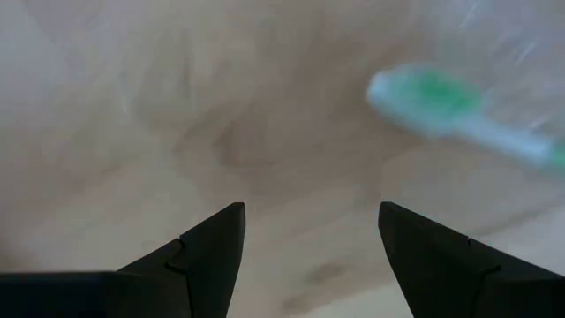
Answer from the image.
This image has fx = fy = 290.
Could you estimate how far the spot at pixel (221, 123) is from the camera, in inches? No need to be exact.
5 in.

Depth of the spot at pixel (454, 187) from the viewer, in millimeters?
121 mm.

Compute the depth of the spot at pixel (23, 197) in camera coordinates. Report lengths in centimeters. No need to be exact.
14 cm.

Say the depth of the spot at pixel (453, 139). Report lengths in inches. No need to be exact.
4 in.

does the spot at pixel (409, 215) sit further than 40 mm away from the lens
Yes.

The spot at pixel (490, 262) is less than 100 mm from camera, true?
Yes.

